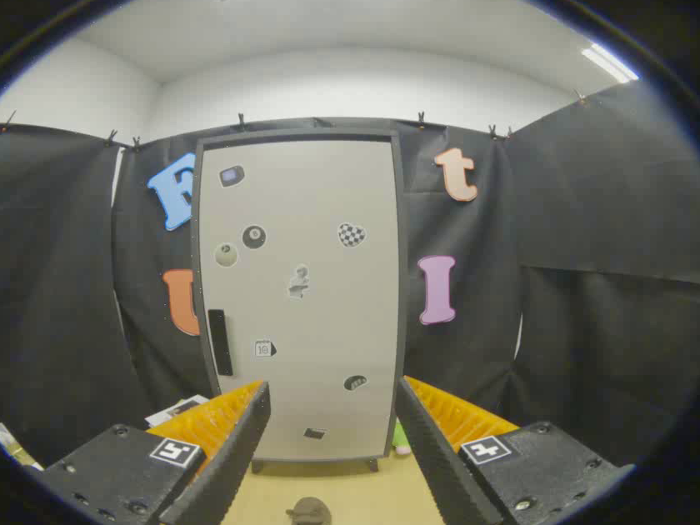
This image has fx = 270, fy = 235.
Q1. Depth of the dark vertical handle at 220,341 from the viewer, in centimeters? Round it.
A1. about 45 centimetres

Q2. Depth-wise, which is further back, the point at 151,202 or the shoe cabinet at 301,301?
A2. the point at 151,202

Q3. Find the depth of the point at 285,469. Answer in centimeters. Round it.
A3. about 53 centimetres

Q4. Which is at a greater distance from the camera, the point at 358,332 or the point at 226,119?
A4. the point at 226,119

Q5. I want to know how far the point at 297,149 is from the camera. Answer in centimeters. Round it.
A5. about 48 centimetres

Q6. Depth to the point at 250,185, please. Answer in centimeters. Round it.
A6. about 46 centimetres

